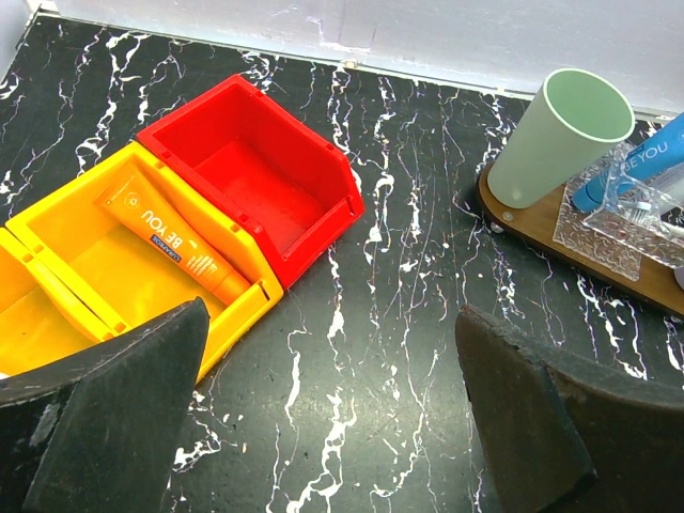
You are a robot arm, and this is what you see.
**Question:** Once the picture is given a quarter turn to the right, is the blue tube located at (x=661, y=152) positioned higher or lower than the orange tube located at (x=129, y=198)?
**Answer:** lower

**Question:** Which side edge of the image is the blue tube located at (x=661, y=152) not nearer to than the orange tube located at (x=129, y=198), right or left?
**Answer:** left

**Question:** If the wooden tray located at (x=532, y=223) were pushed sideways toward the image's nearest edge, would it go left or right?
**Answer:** right

